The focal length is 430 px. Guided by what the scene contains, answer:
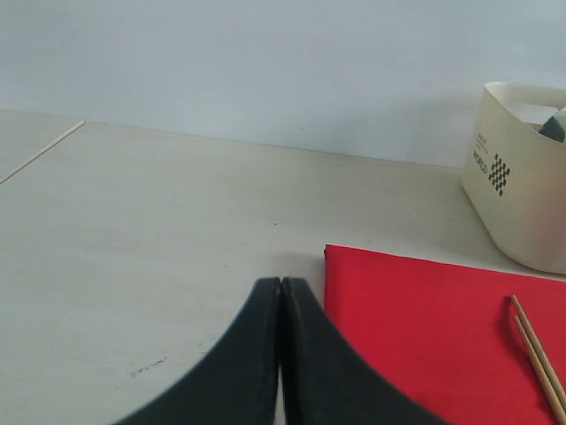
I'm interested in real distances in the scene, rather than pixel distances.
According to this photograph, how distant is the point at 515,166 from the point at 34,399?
1.260 ft

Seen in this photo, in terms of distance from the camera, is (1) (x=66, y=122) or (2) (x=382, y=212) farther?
(1) (x=66, y=122)

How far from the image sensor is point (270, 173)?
0.499m

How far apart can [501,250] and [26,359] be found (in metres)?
0.381

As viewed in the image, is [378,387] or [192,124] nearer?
[378,387]

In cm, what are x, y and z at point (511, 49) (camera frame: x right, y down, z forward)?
(24.5, -15.3, 46.8)

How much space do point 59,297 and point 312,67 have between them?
35.0cm

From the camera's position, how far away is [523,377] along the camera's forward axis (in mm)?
275

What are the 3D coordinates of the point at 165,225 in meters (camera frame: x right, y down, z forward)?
(-0.106, 0.030, 0.399)

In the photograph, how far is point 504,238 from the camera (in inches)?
15.39

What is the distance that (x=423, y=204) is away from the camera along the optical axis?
18.22 inches

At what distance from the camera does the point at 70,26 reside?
1.703ft

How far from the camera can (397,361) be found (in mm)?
278

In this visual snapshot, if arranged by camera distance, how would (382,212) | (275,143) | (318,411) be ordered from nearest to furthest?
(318,411)
(382,212)
(275,143)

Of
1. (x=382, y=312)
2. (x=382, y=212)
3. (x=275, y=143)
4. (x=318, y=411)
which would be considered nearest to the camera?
(x=318, y=411)

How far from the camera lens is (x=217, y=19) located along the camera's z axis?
0.492 m

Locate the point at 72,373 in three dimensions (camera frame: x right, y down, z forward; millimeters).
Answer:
(-126, 108, 264)

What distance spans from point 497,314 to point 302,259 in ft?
0.496

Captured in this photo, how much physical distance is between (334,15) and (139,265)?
12.86 inches

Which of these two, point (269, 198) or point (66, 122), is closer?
point (269, 198)

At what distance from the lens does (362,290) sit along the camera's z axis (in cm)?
32.9

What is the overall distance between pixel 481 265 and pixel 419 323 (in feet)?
0.368

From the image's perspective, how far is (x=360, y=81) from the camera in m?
0.507
